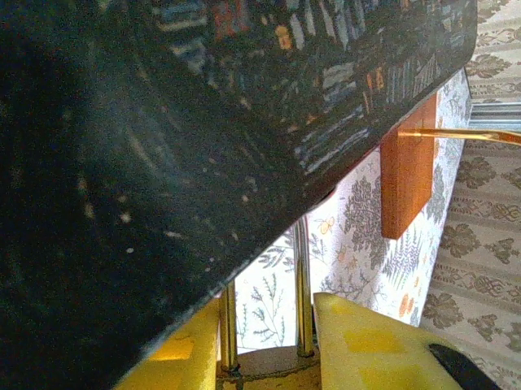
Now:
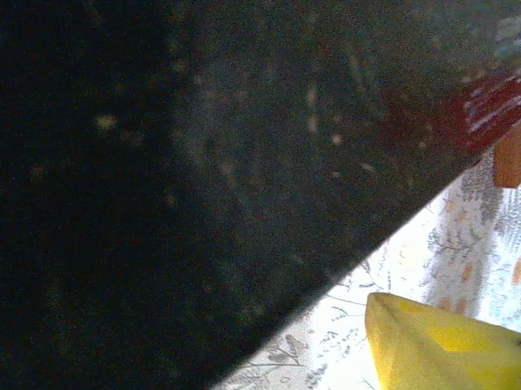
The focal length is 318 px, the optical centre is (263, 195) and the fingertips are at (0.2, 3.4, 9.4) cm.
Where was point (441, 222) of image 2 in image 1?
[333, 270]
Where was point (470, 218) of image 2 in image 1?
[360, 264]
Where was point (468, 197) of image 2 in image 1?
[358, 248]
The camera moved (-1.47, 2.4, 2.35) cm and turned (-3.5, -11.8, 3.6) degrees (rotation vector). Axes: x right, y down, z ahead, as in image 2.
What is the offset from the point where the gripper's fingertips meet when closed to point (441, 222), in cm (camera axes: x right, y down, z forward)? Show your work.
In image 1: (333, 270)
Lens distortion: small
With the camera's turn undone = (333, 270) rotated by (3.5, 11.8, -3.6) degrees = (409, 247)
Disparity in x = 409 − 441 = -32 px
Pixels from centre = 409 − 263 = 146 px
Depth = (focal length × move right − pixels from centre × move ahead) / disparity = (318 × (-1.47) − 146 × 2.35) / (-32) = (-467.46 − 343.1) / (-32) = -810.56 / (-32) = 25.3 cm
Right of the camera = (x − centre x) × depth / focal length = (441 − 263) × 25.3 / 318 = 14.2 cm
Down from the camera = (y − centre y) × depth / focal length = (222 − 195) × 25.3 / 318 = 2.1 cm
Offset = (right, down, depth) − fingertips = (14.2, 2.1, 25.3) − (0.2, 3.4, 9.4) = (14.0, -1.3, 15.9) cm
Between the fingers? no
